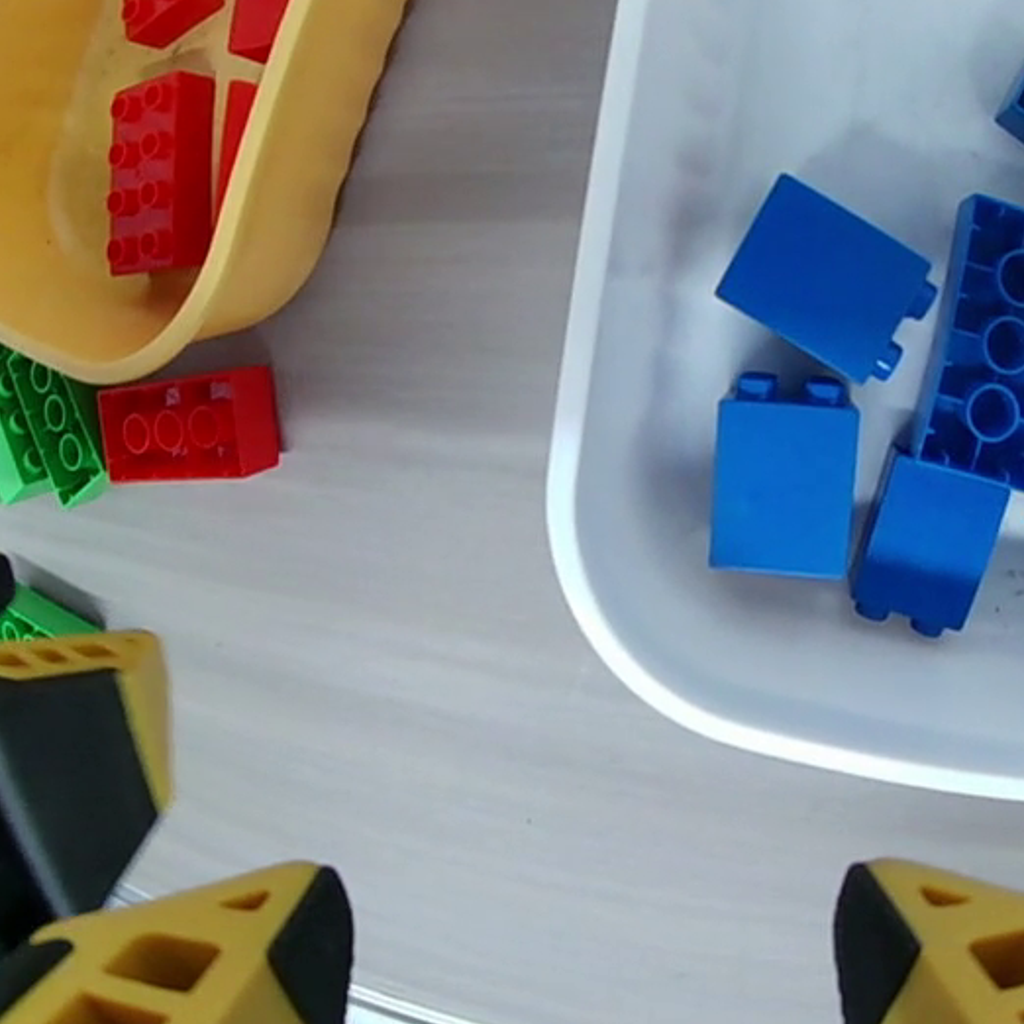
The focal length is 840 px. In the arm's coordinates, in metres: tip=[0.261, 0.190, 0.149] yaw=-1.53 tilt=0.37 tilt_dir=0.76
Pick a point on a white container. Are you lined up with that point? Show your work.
White container: pixel (826, 38)
Going straight down, the gripper lands at: (724, 640)
Error right in the image ≈ 0.023 m
Error up in the image ≈ 0.144 m
Image right, in the arm's axes = (cos(yaw), sin(yaw)) = (cos(-1.53), sin(-1.53)) = (0.041, -0.999)
Image up, in the arm's axes = (-sin(yaw), cos(yaw)) = (0.999, 0.041)
Move = error right × image right + error up × image up = 0.023 × (0.041, -0.999) + 0.144 × (0.999, 0.041) = (0.145, -0.017) m
Goal = tip + move = (0.261, 0.190) + (0.145, -0.017) = (0.406, 0.173) m
Length of the move = √(0.145² + (-0.017)²) = 0.146 m
Lined up (within 0.02 m)? 0.146 ≥ 0.02, so no
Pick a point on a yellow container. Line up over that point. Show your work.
Yellow container: pixel (14, 167)
Going straight down, the gripper lands at: (724, 640)
Error right in the image ≈ -0.249 m
Error up in the image ≈ 0.142 m
Image right, in the arm's axes = (cos(yaw), sin(yaw)) = (cos(-1.53), sin(-1.53)) = (0.041, -0.999)
Image up, in the arm's axes = (-sin(yaw), cos(yaw)) = (0.999, 0.041)
Move = error right × image right + error up × image up = -0.249 × (0.041, -0.999) + 0.142 × (0.999, 0.041) = (0.132, 0.255) m
Goal = tip + move = (0.261, 0.190) + (0.132, 0.255) = (0.393, 0.445) m
Length of the move = √(0.132² + 0.255²) = 0.287 m
Already lined up (within 0.02 m)? 0.287 ≥ 0.02, so no
